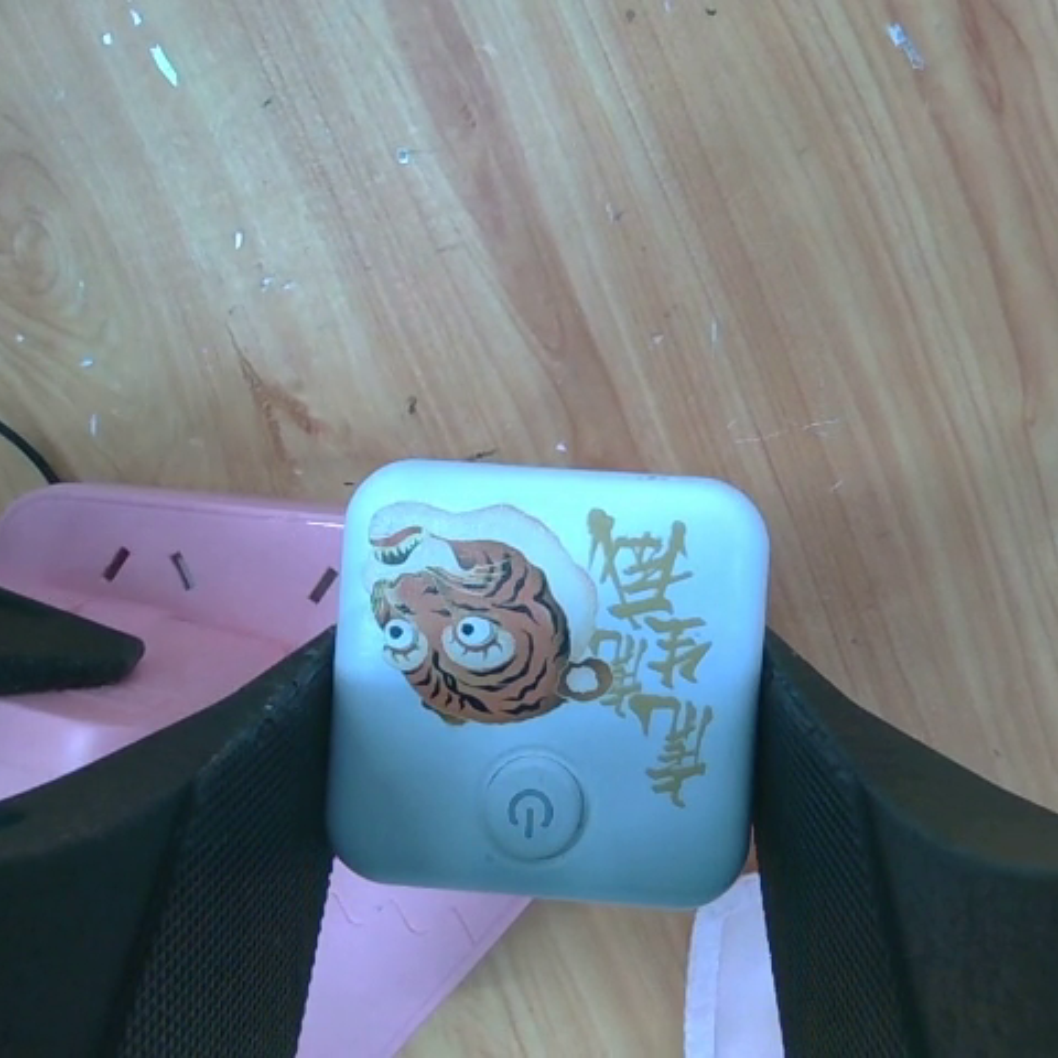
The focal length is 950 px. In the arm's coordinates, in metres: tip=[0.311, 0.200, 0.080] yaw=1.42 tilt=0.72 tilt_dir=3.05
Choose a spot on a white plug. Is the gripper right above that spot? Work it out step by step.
White plug: at (543, 664)
Where the gripper would land: (548, 648)
Gap right in the image ≈ 0.002 m
Gap up in the image ≈ 0.006 m
Image right, in the arm's axes = (cos(yaw), sin(yaw)) = (cos(1.42), sin(1.42)) = (0.150, 0.989)
Image up, in the arm's axes = (-sin(yaw), cos(yaw)) = (-0.989, 0.150)
Move = gap right * image right + gap up * image up = 0.002 * (0.150, 0.989) + 0.006 * (-0.989, 0.150) = (-0.006, 0.003) m
Target = tip + move = (0.311, 0.200) + (-0.006, 0.003) = (0.305, 0.203) m
Distance to move = sqrt((-0.006)^2 + 0.003^2) = 0.007 m
Lined up (within 0.02 m)? 0.007 < 0.02, so yes
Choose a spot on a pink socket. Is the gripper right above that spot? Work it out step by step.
Pink socket: at (102, 583)
Where the gripper would land: (548, 648)
Gap right in the image ≈ -0.093 m
Gap up in the image ≈ 0.002 m
Image right, in the arm's axes = (cos(yaw), sin(yaw)) = (cos(1.42), sin(1.42)) = (0.150, 0.989)
Image up, in the arm's axes = (-sin(yaw), cos(yaw)) = (-0.989, 0.150)
Move = gap right * image right + gap up * image up = -0.093 * (0.150, 0.989) + 0.002 * (-0.989, 0.150) = (-0.016, -0.092) m
Target = tip + move = (0.311, 0.200) + (-0.016, -0.092) = (0.295, 0.108) m
Distance to move = sqrt((-0.016)^2 + (-0.092)^2) = 0.093 m
Lined up (within 0.02 m)? 0.093 >= 0.02, so no
